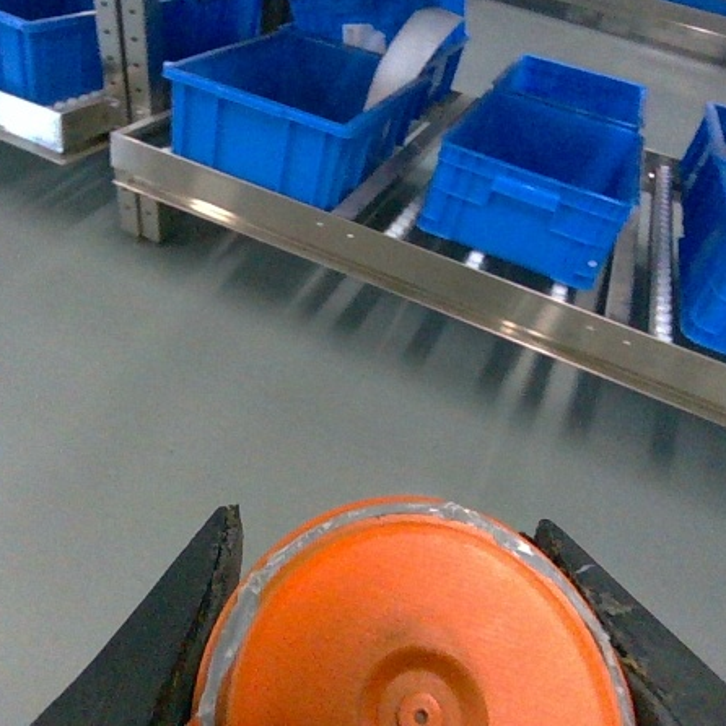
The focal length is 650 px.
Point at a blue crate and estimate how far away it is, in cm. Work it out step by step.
Pixel: (537, 179)
Edges: (443, 147), (627, 217)
Span in the image = √((627 − 443)² + (217 − 147)²) = 197 px
Actual span ≈ 30.6 cm
Distance = focal length × actual span ÷ span in the image = 650 × 30.6 ÷ 197 = 101.0 cm
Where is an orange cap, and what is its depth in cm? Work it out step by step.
Pixel: (399, 611)
Edges: (223, 612), (591, 612)
Span in the image = 591 − 223 = 368 px
Actual span ≈ 4.0 cm
Distance = focal length × actual span ÷ span in the image = 650 × 4.0 ÷ 368 = 7.1 cm
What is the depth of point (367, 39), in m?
1.471
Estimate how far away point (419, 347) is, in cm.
146.2
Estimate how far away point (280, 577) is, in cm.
7.0
